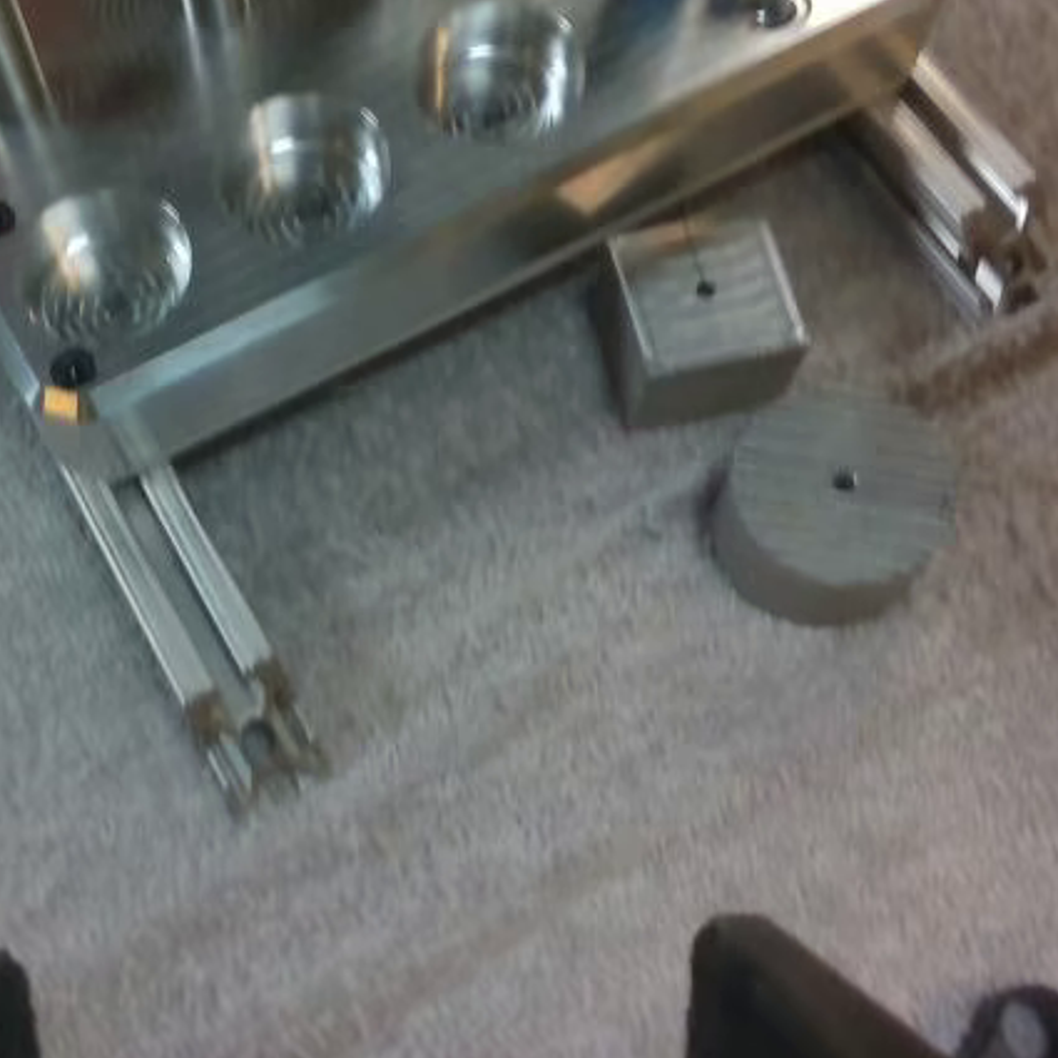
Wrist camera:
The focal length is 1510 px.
Sorting by position in the frame with the highest in the image listed first, which of the round ribbed metal disc or the small square metal block @ (695, 309) comes first?
Answer: the small square metal block
After turning the picture upside down, would the round ribbed metal disc end up nearer the bottom edge than the small square metal block @ (695, 309)?
Answer: no
